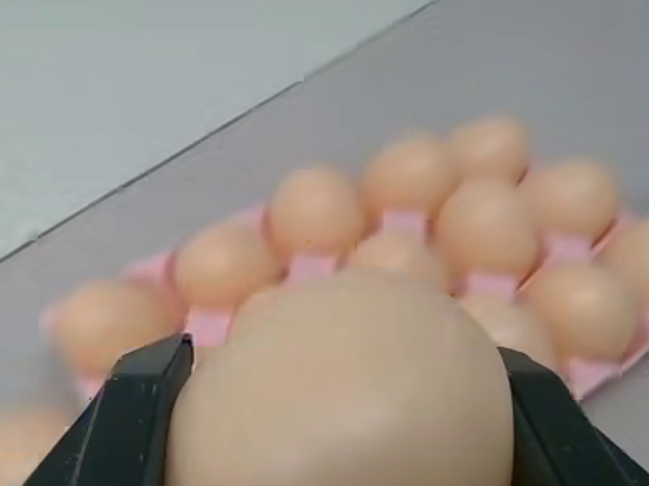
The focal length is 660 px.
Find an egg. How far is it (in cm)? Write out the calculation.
Location: (341, 453)
Edge pixels: (166, 476), (510, 476)
Apparent size = 510 − 166 = 344 px
Real size ≈ 3.7 cm
Depth = focal length × real size / apparent size = 660 × 3.7 / 344 = 7.1 cm
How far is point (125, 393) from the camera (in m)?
0.08
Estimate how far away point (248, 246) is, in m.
0.24
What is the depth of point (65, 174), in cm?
32.9
